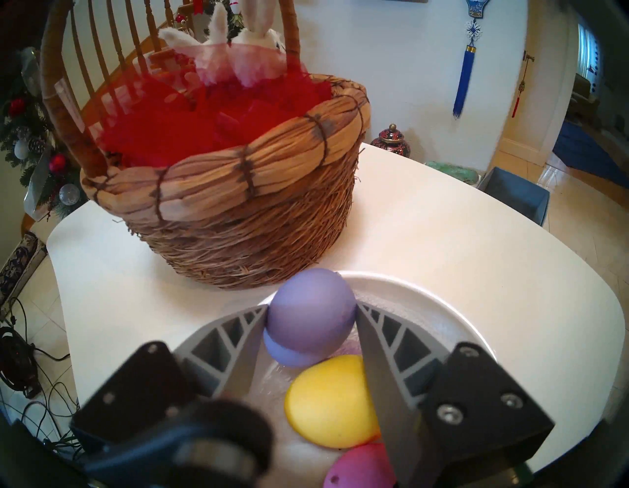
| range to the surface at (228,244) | 0.140 m. |
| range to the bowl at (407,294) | 0.130 m. |
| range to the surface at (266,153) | 0.108 m. |
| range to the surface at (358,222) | 0.251 m. |
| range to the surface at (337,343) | 0.112 m. |
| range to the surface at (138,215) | 0.111 m. |
